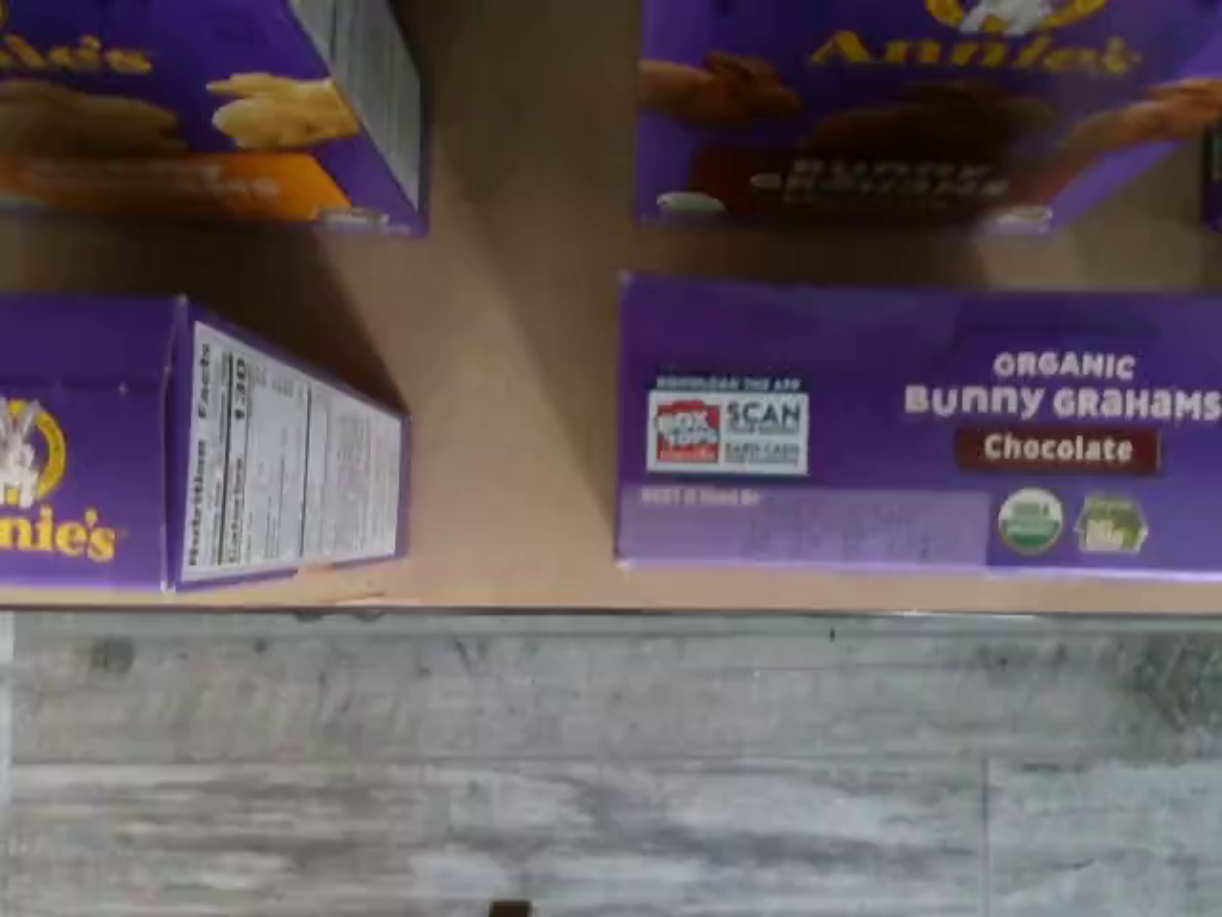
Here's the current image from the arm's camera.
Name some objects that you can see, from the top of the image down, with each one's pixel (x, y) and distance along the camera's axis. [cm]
purple snack box: [308, 111], 26.9 cm
purple snack box: [1005, 115], 27.0 cm
purple snack box: [1011, 432], 17.7 cm
purple snack box: [146, 444], 17.8 cm

